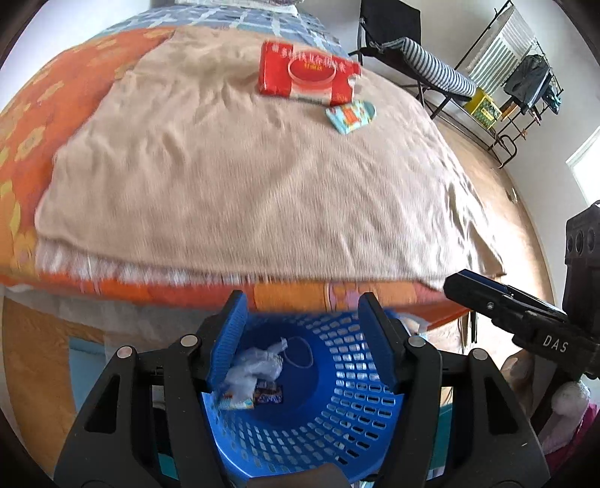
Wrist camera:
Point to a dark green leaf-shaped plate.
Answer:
No dark green leaf-shaped plate in view, so I can't say.
Find the blue slotted basket. Give the pixel, then the depth in cm.
Answer:
(337, 413), 29 centimeters
Calculate the distance from the red box near (306, 73) to pixel (198, 220). Round it.
Answer:
23 centimeters
